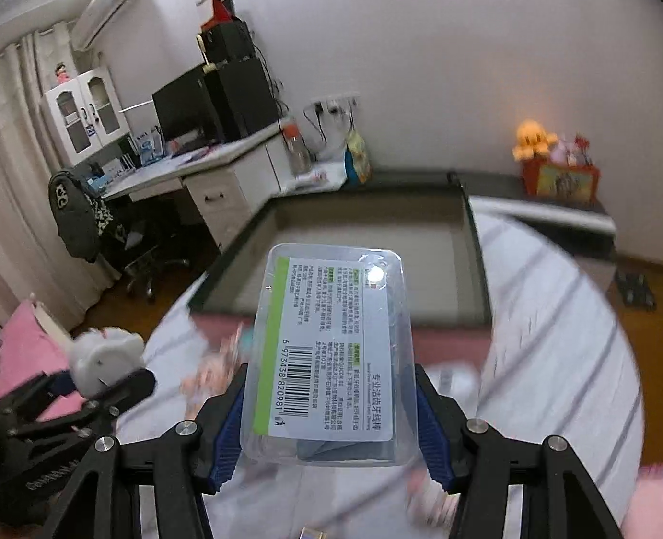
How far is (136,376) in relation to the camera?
13.6cm

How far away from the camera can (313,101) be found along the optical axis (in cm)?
127.6

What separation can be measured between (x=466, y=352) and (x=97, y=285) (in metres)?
2.657

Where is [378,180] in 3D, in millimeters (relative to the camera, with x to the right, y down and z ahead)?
(208, -398, 1267)

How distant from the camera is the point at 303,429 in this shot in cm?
7.9

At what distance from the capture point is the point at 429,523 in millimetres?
129

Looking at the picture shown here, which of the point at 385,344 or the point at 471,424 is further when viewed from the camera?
the point at 385,344

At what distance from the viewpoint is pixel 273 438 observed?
77 millimetres

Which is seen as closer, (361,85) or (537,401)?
(537,401)

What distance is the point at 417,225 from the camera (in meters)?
0.382

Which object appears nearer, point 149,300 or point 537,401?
point 537,401

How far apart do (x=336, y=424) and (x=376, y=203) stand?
0.349 meters

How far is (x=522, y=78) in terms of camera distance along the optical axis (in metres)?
0.829

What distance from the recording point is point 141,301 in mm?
1702

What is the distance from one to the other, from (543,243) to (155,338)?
50.9cm

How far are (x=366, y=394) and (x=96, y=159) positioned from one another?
2.611 meters

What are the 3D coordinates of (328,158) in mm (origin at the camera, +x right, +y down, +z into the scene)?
(-16, -569, 1441)
